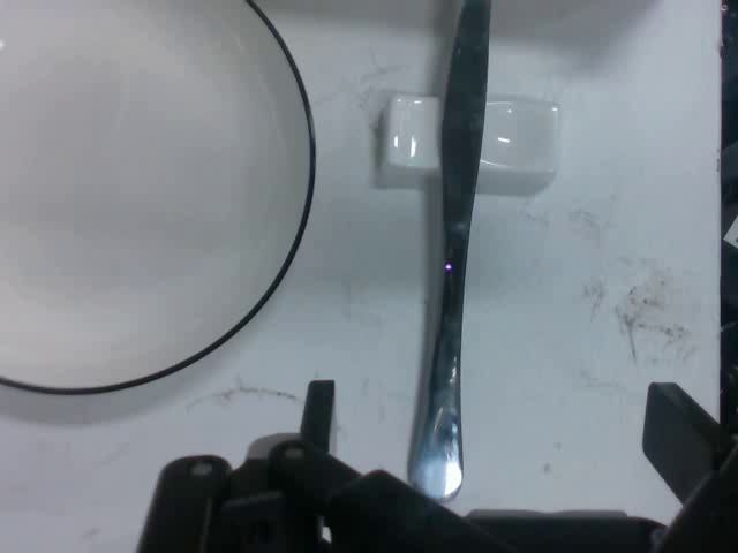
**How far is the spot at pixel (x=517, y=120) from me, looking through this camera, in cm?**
28.4 cm.

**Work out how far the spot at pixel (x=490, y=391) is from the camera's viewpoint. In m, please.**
0.287 m.

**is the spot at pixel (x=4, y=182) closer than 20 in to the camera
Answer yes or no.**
Yes.

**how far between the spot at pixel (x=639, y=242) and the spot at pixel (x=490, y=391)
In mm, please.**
89 mm.

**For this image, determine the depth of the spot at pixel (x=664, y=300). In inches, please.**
11.5 in.

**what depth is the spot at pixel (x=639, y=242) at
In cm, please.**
29.6 cm.

